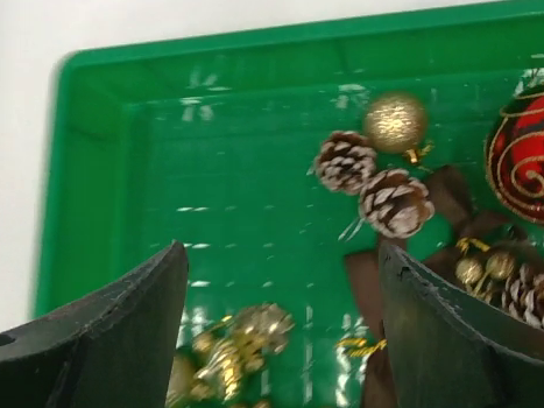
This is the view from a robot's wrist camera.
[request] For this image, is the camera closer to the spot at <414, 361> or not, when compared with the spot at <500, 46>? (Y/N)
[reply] Y
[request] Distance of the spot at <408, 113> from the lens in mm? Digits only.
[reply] 254
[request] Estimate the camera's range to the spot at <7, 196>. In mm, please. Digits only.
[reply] 371
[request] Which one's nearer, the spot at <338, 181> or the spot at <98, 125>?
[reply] spot at <338, 181>
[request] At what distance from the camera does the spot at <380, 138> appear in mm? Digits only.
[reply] 261
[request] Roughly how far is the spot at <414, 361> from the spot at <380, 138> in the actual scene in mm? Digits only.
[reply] 175
